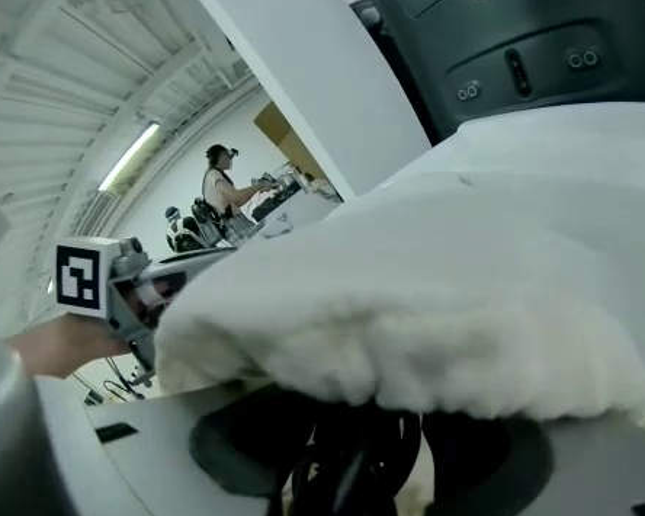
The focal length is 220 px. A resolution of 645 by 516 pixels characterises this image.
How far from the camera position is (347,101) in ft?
1.358

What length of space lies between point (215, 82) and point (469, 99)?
13.049 feet

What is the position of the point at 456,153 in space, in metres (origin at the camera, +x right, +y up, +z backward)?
(0.175, 0.145, -0.243)

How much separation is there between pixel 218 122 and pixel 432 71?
13.296 feet

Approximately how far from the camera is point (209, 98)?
10.342 ft

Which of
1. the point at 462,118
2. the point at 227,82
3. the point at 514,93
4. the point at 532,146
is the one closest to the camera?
the point at 532,146

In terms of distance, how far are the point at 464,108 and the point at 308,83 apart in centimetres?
33.5

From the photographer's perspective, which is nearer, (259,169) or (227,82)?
(227,82)

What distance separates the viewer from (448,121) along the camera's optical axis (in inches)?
16.39

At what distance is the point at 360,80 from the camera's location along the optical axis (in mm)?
400

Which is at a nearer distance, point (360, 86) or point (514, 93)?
point (514, 93)

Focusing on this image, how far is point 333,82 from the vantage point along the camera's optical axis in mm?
396

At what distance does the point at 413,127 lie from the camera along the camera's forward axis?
1.466ft

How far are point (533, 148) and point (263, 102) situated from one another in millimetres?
4204

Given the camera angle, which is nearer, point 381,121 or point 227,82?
point 381,121

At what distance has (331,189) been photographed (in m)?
0.768

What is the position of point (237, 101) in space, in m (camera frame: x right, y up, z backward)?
(-1.524, 2.576, -3.254)

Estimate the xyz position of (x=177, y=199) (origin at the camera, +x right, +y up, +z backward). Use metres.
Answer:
(-2.565, 0.997, -3.640)

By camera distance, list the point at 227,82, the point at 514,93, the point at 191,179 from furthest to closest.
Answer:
the point at 191,179
the point at 227,82
the point at 514,93

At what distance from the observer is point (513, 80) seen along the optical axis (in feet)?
0.751

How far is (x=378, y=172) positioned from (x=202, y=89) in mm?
3910

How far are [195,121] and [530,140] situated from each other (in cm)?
442.6

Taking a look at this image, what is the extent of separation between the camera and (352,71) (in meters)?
0.391
